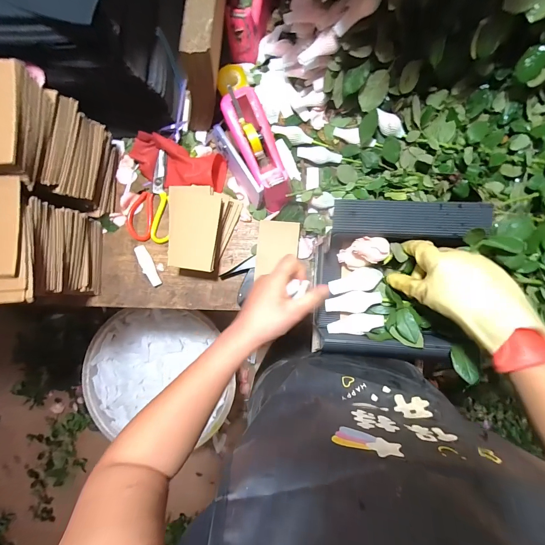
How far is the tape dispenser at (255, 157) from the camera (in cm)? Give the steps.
Edge pixels: (230, 87), (280, 209)
Real size ≈ 24.4 cm
Size in pixels = sqrt((280 - 230)^2 + (209 - 87)^2) = 132 px
Focal length ≈ 280 px
Distance from the camera = focal length * real size / size in pixels = 280 * 24.4 / 132 = 51.8 cm
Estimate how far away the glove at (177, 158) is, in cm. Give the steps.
Edge pixels: (129, 151), (225, 182)
Real size ≈ 20.4 cm
Size in pixels = sqrt((225 - 129)^2 + (182 - 151)^2) = 101 px
Distance from the camera = focal length * real size / size in pixels = 280 * 20.4 / 101 = 56.6 cm
